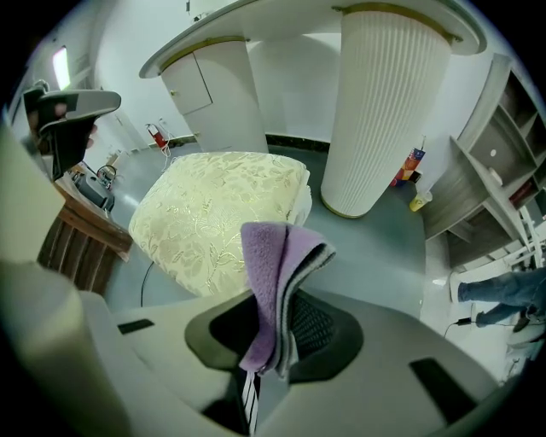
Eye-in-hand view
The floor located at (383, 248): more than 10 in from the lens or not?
Yes
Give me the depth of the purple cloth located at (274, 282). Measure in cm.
8.8 cm, roughly.
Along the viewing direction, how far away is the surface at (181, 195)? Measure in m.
Its depth is about 0.186 m.
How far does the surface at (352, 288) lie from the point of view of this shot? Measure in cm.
44.3 cm or so.
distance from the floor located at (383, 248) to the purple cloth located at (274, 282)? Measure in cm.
Straight line: 65.1 cm.
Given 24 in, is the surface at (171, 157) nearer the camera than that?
No
